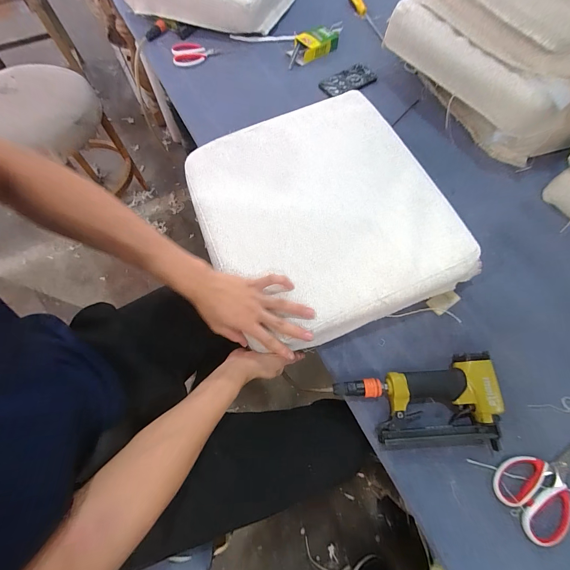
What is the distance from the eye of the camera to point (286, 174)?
54.9 cm

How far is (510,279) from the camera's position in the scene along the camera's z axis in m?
0.565

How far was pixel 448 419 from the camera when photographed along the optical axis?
1.521 ft

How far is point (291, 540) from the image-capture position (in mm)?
1053

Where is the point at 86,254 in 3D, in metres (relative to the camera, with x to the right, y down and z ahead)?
(-1.019, -0.155, 1.463)

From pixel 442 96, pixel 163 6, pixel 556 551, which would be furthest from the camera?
pixel 163 6

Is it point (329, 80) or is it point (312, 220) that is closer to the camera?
point (312, 220)

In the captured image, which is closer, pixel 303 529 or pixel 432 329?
pixel 432 329

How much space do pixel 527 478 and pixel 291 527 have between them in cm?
95.0

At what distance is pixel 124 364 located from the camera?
0.417m

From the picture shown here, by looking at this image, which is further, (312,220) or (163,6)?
(163,6)

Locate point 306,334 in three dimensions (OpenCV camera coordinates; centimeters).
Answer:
(3.3, 7.6, 43.8)

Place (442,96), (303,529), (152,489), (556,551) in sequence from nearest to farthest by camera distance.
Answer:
(152,489) < (556,551) < (442,96) < (303,529)

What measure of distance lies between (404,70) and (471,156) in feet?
1.087

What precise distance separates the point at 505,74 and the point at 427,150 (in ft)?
0.624

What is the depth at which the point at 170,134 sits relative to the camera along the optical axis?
5.827 feet

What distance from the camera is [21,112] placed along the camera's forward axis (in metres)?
1.036

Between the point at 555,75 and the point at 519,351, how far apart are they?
1.751 ft

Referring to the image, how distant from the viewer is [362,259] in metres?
0.479

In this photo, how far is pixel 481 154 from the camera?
2.337 ft

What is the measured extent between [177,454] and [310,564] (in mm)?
1061

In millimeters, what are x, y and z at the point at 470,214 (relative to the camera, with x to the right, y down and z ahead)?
(416, -158, 640)

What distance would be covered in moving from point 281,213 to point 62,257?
4.721 feet
